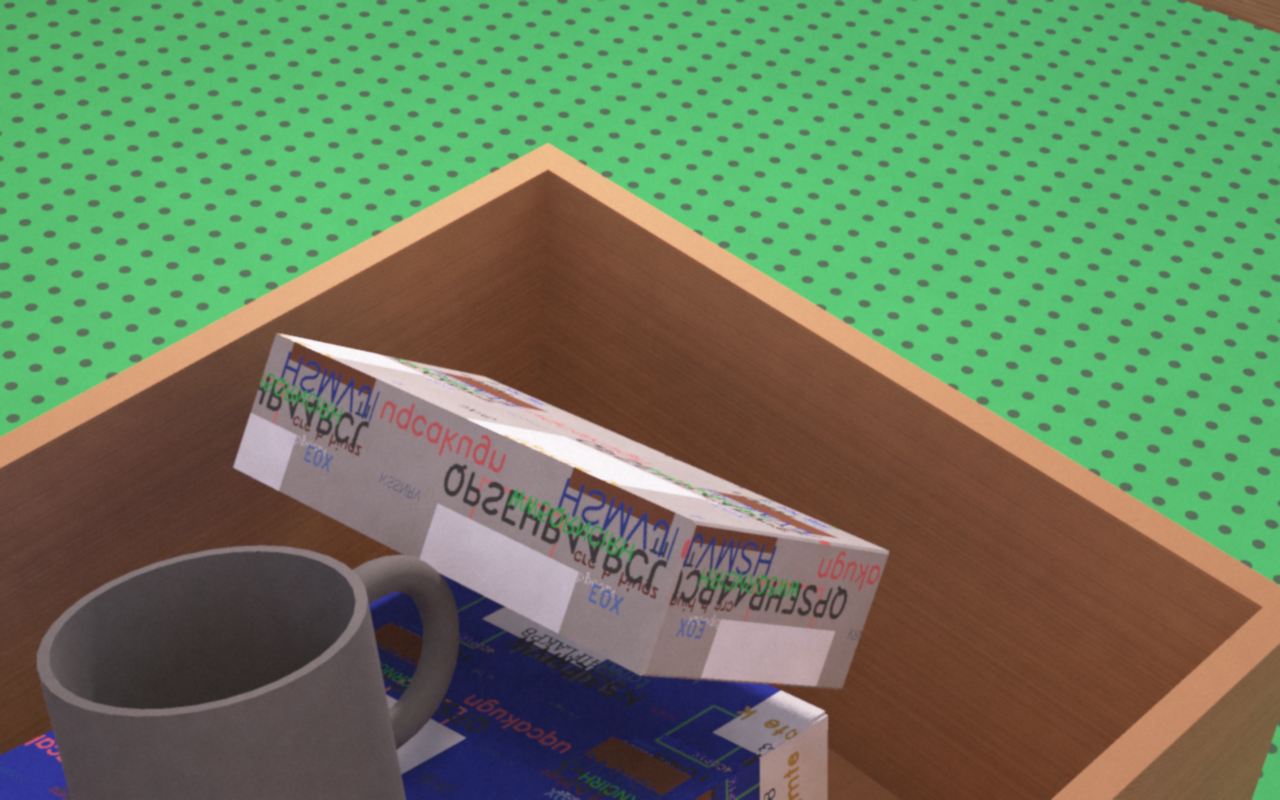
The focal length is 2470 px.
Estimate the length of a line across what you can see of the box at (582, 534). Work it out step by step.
Actual size: about 18.5 cm
Opposite edges: (257, 394), (854, 651)
Size in the image = sqrt((854 - 257)^2 + (651 - 394)^2) = 650 px
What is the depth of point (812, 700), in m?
0.847
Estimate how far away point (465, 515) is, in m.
0.653
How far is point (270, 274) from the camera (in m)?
1.041
